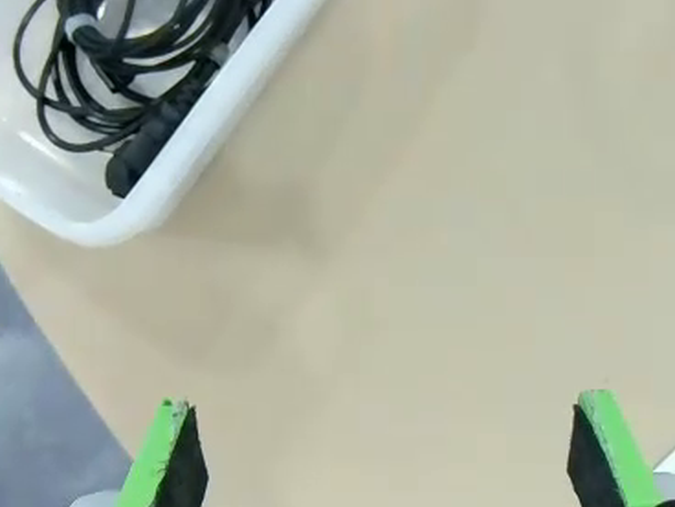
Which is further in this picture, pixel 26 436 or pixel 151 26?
pixel 26 436

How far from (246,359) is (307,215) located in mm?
101

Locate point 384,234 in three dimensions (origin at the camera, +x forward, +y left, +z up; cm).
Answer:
(43.1, -3.0, 1.2)

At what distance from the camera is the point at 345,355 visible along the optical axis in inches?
16.69

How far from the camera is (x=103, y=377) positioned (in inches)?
16.68

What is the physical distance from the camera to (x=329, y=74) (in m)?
0.442

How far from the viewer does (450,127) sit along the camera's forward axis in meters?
0.438

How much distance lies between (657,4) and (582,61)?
0.088 m

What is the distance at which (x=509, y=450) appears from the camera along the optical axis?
1.368 feet

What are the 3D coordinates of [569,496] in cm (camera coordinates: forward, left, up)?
(41.2, -15.5, -16.6)

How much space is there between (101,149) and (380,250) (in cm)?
19.2

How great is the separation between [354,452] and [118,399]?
16.1 centimetres

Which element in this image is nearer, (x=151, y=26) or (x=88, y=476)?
(x=151, y=26)

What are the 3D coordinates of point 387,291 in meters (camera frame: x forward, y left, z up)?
(0.428, -0.032, -0.024)

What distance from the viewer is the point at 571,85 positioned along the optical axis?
440 mm

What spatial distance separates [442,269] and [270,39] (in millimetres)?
185

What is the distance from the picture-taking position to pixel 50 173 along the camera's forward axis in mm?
419

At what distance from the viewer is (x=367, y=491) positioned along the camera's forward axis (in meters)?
0.415

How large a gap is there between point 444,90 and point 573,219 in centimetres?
12.4

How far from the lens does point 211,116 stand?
332mm
